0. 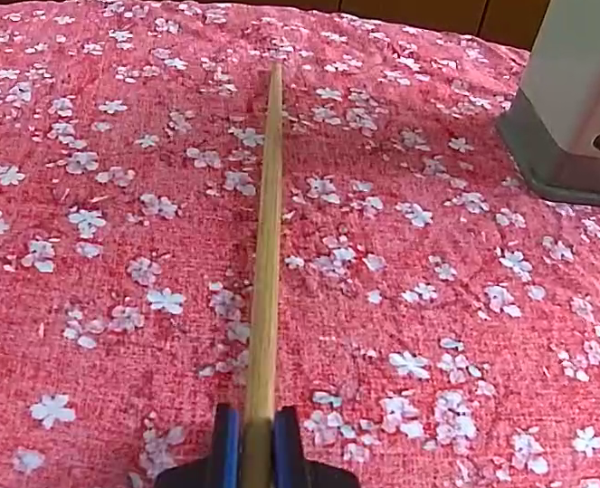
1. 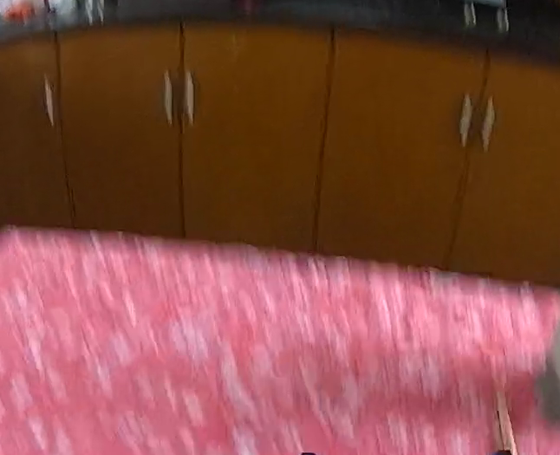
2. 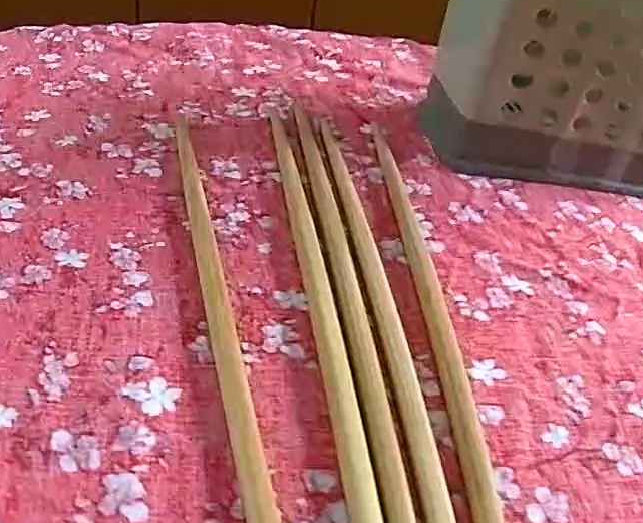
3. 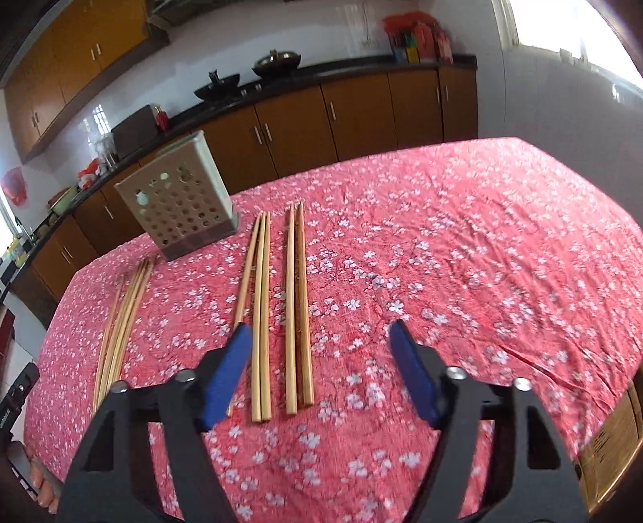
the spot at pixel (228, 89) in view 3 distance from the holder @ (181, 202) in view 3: 135.5 cm
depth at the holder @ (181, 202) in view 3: 27.7 cm
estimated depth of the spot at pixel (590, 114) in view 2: 24.3 cm
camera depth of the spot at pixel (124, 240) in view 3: 135.2 cm
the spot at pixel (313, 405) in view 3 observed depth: 15.0 cm
